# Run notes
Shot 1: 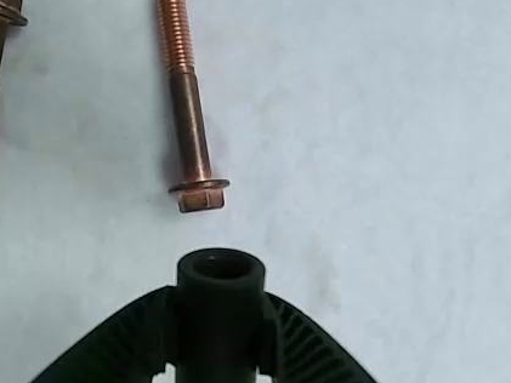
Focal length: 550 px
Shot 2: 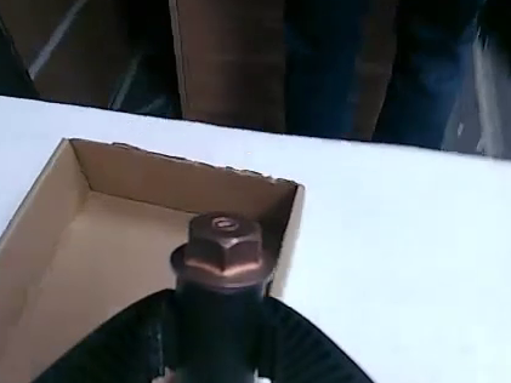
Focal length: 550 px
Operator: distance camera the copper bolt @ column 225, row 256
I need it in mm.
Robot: Around 120 mm.
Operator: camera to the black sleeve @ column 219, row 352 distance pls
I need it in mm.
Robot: That's 125 mm.
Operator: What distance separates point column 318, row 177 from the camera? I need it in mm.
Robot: Roughly 388 mm.
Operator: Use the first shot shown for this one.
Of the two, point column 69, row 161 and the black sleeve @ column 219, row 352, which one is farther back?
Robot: I'd go with point column 69, row 161.
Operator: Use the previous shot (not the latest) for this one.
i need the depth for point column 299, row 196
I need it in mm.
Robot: The depth is 196 mm.
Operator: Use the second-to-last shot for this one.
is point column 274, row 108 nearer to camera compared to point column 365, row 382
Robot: no
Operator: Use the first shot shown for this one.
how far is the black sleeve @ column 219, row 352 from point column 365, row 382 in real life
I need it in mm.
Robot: 38 mm
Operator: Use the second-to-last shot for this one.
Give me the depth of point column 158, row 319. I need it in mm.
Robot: 120 mm or so.
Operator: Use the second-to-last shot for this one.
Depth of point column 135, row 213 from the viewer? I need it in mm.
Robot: 189 mm, roughly.
